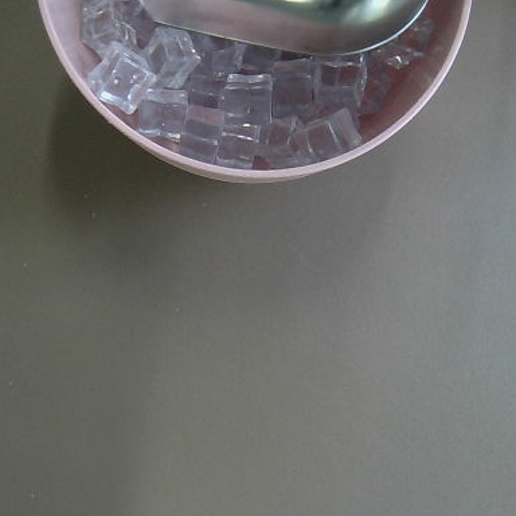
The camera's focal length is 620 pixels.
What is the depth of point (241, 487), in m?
0.358
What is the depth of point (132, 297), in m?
0.363
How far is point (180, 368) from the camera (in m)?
0.362
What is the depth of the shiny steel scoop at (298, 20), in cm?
30.2
